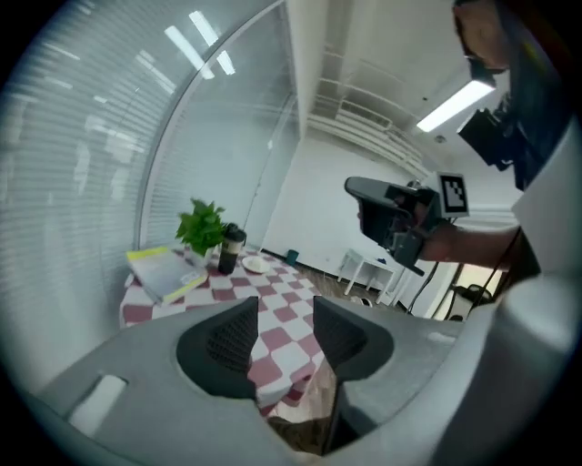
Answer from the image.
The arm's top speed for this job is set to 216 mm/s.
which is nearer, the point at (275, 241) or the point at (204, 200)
the point at (204, 200)
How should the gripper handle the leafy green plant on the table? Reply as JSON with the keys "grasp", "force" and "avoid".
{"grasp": "hold it by the container at its base", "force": "gentle", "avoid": "squeezing or pulling the leaves"}
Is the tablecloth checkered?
Yes, the tablecloth has a checkered pattern.
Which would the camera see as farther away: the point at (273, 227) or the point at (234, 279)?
the point at (273, 227)
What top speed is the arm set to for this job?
216 mm/s
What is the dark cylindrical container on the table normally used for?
It is normally used for holding a drink.
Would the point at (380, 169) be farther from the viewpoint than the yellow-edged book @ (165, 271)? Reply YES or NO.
YES
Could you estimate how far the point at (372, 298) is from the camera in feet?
7.7 ft
